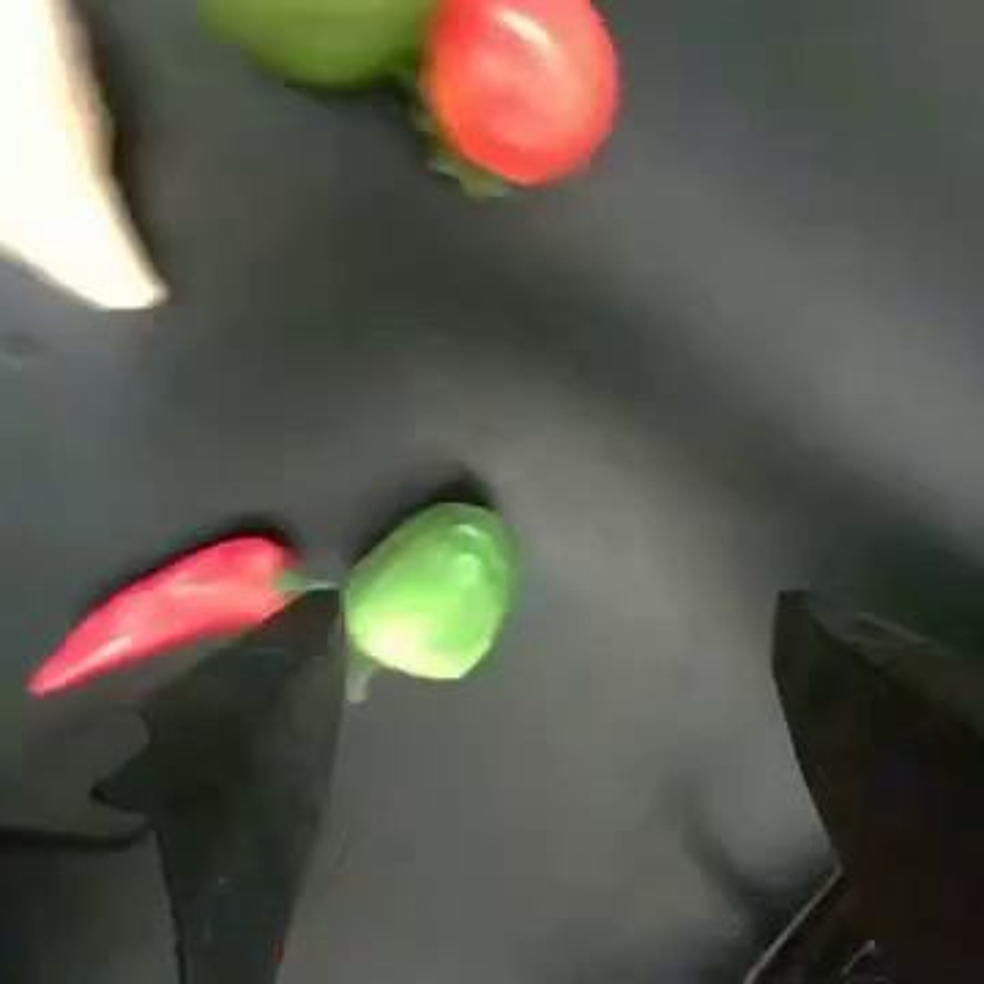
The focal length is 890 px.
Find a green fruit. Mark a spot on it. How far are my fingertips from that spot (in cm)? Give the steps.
Where the fingertips would meet: at (585, 637), depth ≈ 10.9 cm
Green fruit: at (433, 583), depth ≈ 16.7 cm
Ahead = object depth - fingertip depth = 16.7 - 10.9 = 5.8 cm
Right of the fingertips ≈ -2.3 cm
Down from the fingertips ≈ 0.0 cm
Straight-line distance = √(ahead² + right² + down²) = √(5.8² + (-2.3)² + 0.0²) = 6.2 cm
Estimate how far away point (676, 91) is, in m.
0.17
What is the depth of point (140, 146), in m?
0.16
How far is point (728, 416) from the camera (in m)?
0.19
